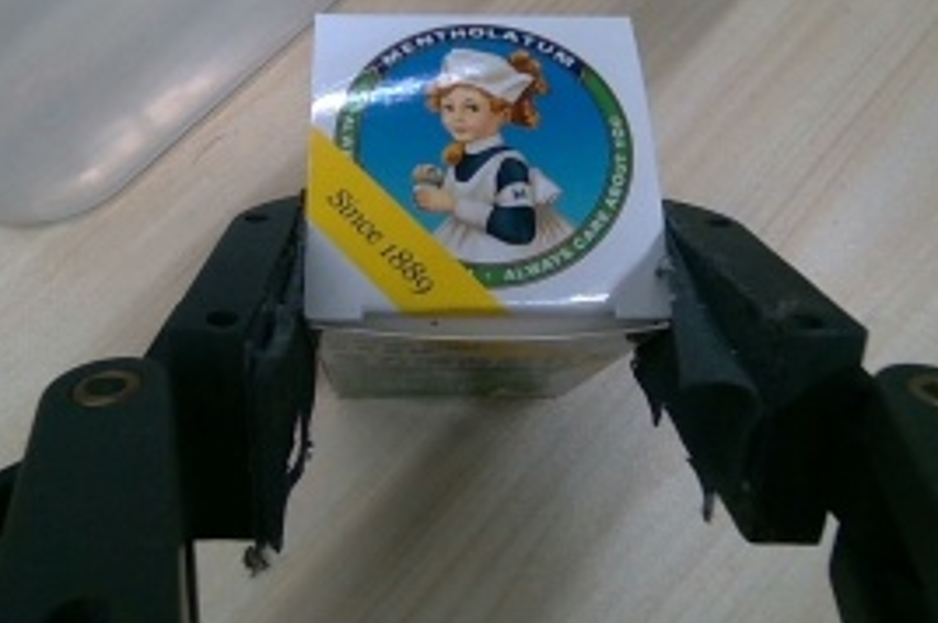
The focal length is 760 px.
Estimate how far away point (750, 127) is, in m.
0.17
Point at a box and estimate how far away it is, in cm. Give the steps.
Pixel: (484, 264)
Edge pixels: (309, 204), (659, 204)
Size in the image = 659 - 309 = 350 px
Physical size ≈ 3.9 cm
Distance from the camera = focal length * physical size / size in the image = 760 * 3.9 / 350 = 8.5 cm
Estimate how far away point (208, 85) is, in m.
0.17
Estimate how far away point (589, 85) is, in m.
0.09
